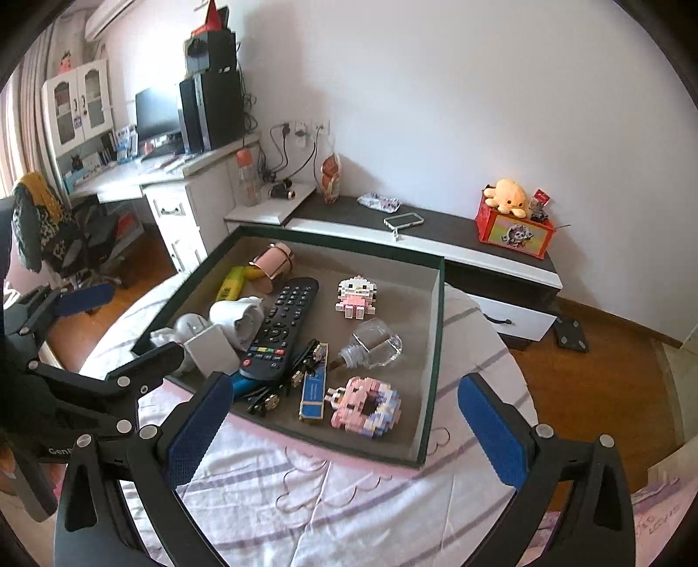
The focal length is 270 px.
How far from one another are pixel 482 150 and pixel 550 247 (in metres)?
0.62

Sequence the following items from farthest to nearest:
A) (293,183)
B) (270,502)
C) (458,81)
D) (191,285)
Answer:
1. (293,183)
2. (458,81)
3. (191,285)
4. (270,502)

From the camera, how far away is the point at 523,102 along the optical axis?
67.4 cm

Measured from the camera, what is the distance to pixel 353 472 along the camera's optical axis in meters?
0.18

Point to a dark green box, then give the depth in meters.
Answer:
[430, 371], 0.212 meters

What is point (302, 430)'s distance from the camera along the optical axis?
0.675 feet

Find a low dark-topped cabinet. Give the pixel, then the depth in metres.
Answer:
[441, 223], 1.069 metres

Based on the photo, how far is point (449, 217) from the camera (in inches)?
43.64

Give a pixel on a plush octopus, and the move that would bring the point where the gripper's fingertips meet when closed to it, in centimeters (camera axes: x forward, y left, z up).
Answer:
[508, 195], offset (69.8, -62.5, 43.1)

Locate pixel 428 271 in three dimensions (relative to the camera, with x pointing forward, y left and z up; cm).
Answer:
(31.0, -10.2, 3.3)

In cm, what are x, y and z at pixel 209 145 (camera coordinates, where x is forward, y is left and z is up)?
(87.7, 55.0, 63.0)

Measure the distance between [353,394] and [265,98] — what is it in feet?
4.34

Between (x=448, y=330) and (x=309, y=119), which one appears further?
(x=309, y=119)

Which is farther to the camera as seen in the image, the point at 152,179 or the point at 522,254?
the point at 522,254

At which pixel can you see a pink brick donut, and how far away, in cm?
(364,401), 20.4 cm

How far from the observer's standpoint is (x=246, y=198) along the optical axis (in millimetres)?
1097

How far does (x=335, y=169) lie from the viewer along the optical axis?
1099 mm

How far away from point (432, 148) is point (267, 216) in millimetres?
746

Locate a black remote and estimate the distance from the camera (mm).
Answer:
[279,327], 256 mm

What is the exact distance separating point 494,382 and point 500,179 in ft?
3.53

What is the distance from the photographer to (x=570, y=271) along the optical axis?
3.553 ft

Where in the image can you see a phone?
(404, 220)

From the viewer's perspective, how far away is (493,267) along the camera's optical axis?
2.849ft
